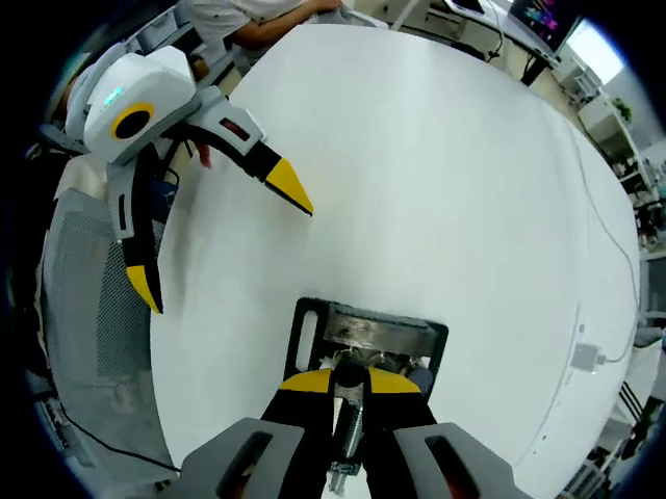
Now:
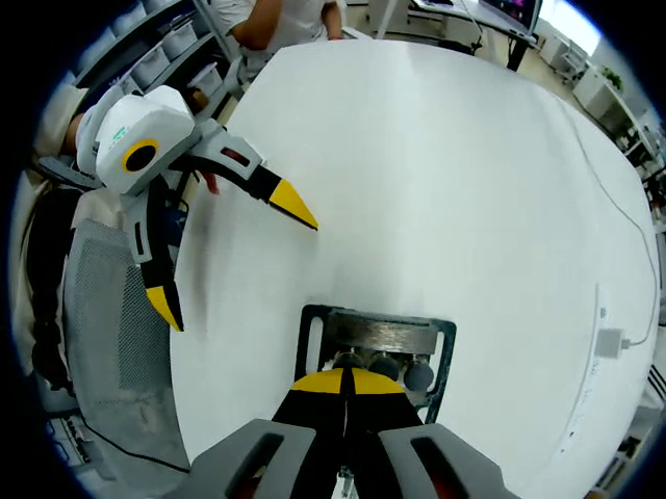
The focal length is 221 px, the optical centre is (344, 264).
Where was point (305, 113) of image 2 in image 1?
[312, 93]
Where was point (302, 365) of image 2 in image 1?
[292, 362]
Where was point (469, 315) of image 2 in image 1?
[461, 319]
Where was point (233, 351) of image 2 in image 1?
[214, 341]
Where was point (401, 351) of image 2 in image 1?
[399, 353]
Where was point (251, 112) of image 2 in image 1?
[256, 86]
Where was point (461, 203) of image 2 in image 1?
[464, 206]
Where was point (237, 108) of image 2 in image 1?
[243, 79]
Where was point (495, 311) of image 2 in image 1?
[486, 317]
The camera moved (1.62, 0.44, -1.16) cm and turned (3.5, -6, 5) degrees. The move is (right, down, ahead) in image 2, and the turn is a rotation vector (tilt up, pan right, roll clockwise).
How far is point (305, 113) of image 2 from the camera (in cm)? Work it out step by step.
Same point in image 1: (312, 93)
Lens distortion: too large to triangulate
Estimated depth ≈ 23.4 cm
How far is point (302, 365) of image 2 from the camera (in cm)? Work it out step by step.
Same point in image 1: (292, 362)
Lens distortion: too large to triangulate
Estimated depth ≈ 18.0 cm
